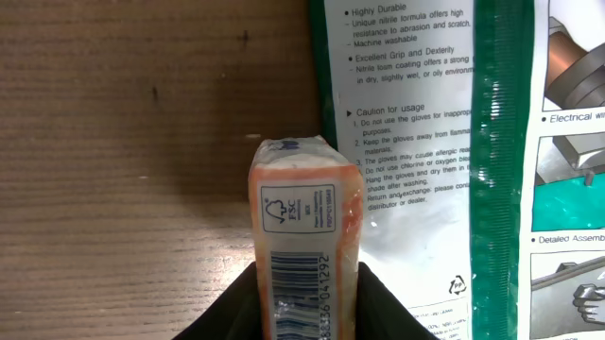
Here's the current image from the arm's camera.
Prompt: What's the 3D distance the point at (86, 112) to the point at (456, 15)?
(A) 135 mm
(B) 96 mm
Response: A

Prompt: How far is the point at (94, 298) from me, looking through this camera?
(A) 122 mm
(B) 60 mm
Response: A

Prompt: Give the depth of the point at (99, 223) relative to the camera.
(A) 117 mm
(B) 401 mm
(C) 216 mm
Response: A

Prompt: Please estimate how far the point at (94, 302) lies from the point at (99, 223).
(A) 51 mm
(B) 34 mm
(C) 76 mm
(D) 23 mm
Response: B

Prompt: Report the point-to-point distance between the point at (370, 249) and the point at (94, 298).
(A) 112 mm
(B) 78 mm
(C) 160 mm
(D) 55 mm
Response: A

